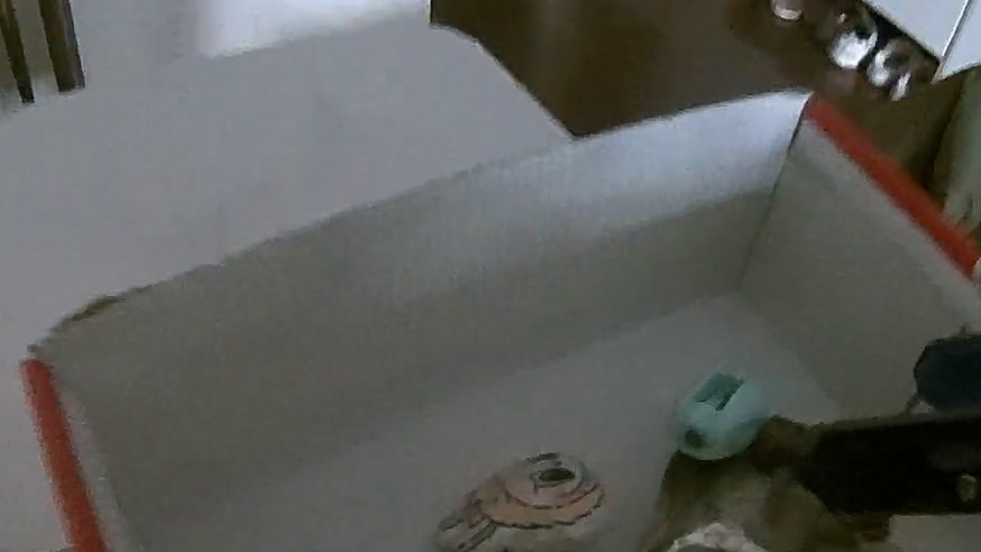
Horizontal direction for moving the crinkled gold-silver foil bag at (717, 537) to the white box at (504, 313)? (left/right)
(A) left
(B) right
A
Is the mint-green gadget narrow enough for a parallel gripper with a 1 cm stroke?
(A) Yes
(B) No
B
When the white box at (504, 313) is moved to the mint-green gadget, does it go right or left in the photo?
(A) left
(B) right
B
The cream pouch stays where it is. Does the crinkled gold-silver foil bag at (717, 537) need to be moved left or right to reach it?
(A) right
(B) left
B
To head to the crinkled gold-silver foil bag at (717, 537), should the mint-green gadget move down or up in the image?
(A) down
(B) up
A
